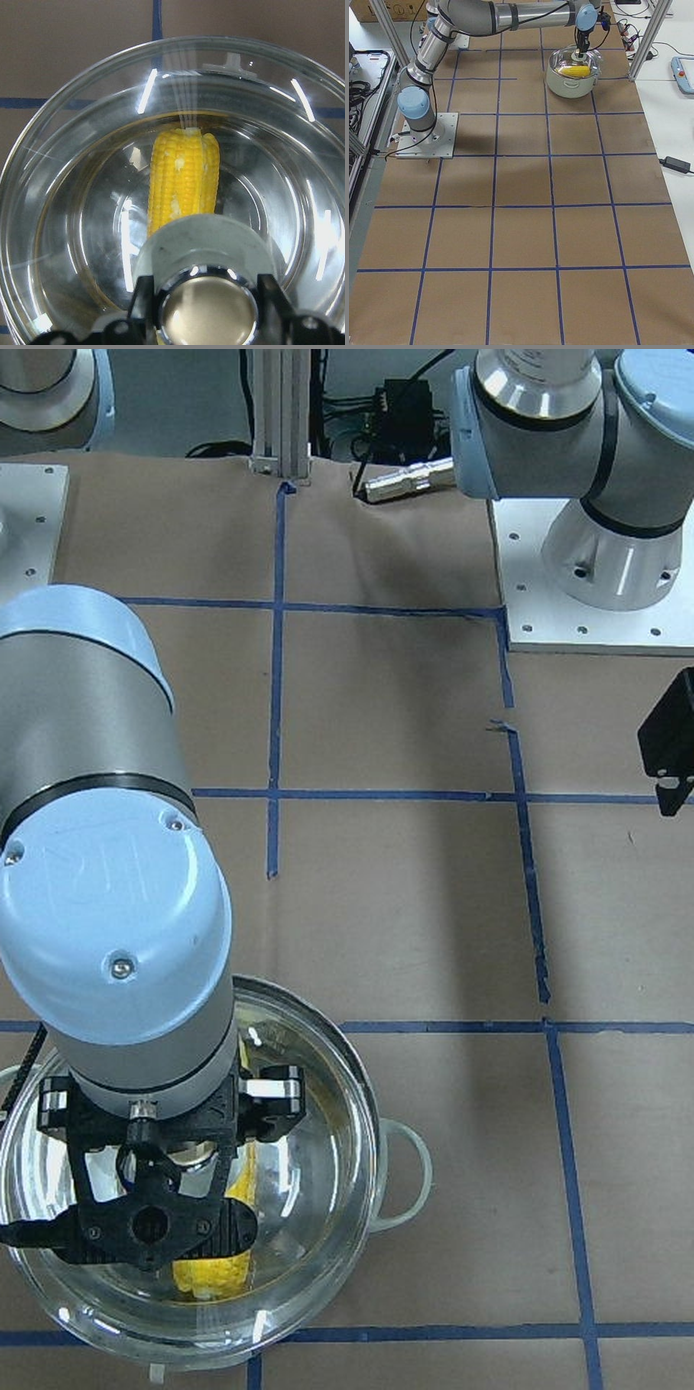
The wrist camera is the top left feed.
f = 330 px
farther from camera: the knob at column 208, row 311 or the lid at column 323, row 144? the lid
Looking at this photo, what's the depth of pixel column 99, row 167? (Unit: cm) 26.6 cm
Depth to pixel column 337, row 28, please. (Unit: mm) 305 mm
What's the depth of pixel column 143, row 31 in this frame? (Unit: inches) 12.2 in
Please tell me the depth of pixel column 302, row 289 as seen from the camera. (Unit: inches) 10.5 in
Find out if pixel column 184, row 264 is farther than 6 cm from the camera yes
